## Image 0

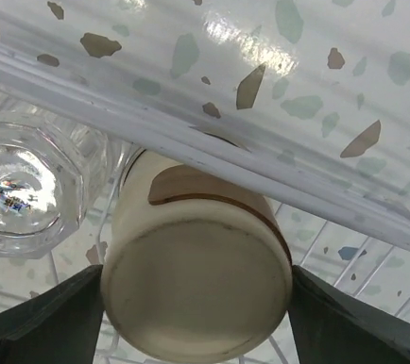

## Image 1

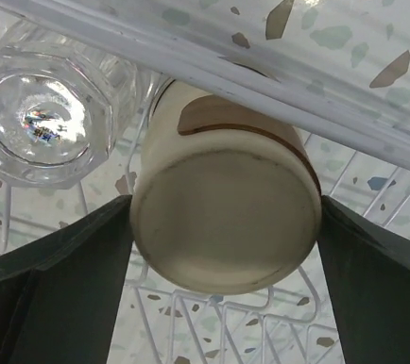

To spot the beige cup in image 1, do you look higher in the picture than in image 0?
Yes
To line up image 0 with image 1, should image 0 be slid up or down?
Up
